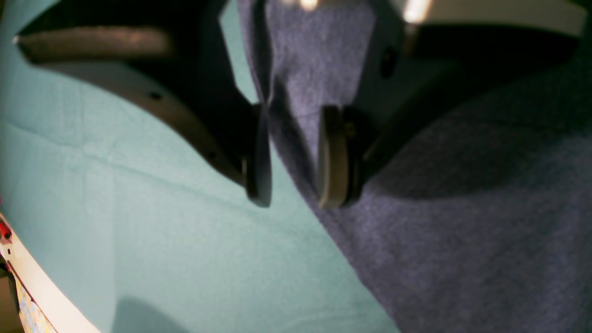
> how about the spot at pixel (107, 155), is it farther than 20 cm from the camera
Yes
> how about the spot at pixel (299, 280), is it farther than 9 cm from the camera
Yes
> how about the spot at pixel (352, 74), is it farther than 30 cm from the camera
No
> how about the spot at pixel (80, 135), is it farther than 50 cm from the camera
No
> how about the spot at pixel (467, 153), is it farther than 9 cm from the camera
Yes
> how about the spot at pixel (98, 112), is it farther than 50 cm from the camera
No
